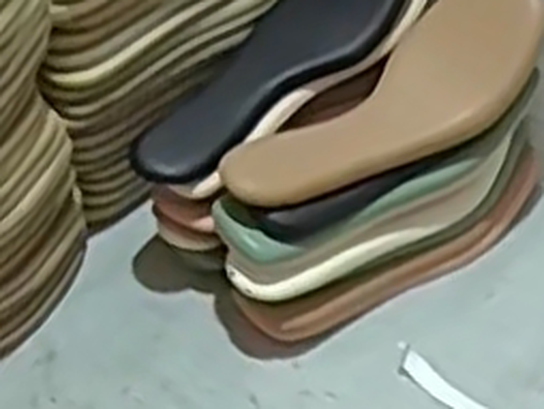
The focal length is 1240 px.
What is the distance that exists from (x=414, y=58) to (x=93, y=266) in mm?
250

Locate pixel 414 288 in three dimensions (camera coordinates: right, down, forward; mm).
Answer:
(89, 52, 785)

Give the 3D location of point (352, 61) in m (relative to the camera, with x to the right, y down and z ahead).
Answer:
(0.051, -0.092, 0.789)

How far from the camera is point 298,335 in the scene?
0.750 metres

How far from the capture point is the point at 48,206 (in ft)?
2.441

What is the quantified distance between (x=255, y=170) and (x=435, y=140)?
0.112 meters

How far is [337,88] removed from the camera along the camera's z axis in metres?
0.788

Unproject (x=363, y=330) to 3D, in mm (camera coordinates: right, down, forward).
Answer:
(55, 77, 764)

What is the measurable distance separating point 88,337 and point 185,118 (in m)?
0.152

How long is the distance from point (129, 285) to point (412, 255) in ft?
0.600

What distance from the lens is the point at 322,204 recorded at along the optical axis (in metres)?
0.735

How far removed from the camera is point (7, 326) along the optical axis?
0.760 m

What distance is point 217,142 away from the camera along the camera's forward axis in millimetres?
761

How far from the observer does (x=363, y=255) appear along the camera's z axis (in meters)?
0.759

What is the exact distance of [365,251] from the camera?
75.9cm

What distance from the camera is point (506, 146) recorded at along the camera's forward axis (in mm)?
788

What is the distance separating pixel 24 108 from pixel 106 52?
0.252 feet

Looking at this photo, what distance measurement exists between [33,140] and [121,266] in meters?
0.134
